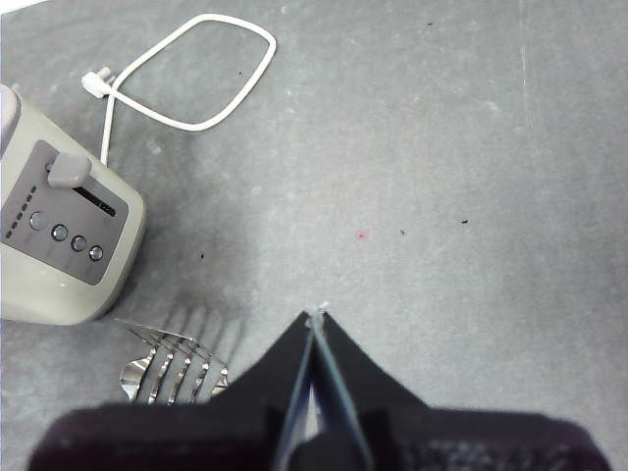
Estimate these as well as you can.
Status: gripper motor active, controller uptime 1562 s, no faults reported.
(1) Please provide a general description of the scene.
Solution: A toaster rests at the left of a worn grey surface, with its power cord looped above it. A shiny metal object with several curved prongs lies below the toaster, and the dark jaws of a gripper extend into view from the bottom. The remainder of the surface is largely empty, apart from small specks and marks.
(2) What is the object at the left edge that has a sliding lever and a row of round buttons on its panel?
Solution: It is a toaster.
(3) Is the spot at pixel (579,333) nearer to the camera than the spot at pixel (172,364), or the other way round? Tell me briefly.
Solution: Should be the spot at pixel (579,333).
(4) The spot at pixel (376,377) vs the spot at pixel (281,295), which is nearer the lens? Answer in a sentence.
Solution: Pretty sure it's the spot at pixel (376,377).
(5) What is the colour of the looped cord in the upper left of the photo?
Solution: White.
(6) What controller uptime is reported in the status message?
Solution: 1562 s.
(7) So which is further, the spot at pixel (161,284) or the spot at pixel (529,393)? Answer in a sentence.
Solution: The more distant is the spot at pixel (161,284).
